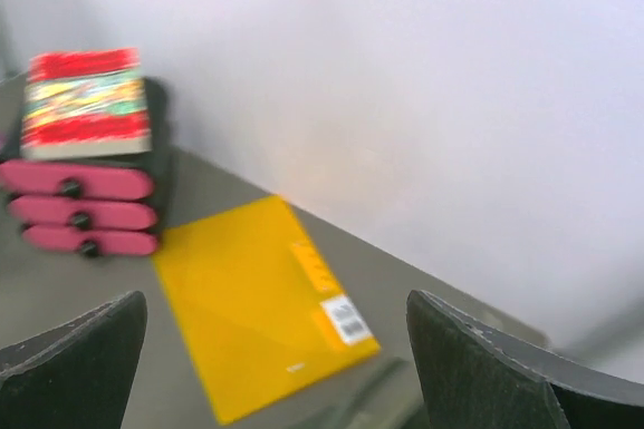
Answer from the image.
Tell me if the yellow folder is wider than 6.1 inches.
yes
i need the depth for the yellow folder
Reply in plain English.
The camera is separated from the yellow folder by 24.5 inches.
